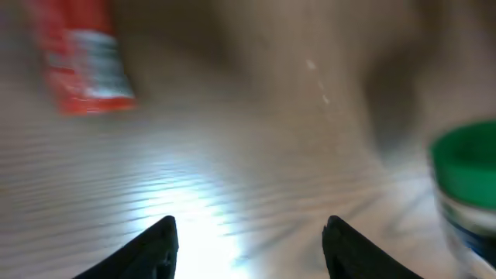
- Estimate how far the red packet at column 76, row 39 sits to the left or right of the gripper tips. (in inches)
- Estimate: 3.4 in left.
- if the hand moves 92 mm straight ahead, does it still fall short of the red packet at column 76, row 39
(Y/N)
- N
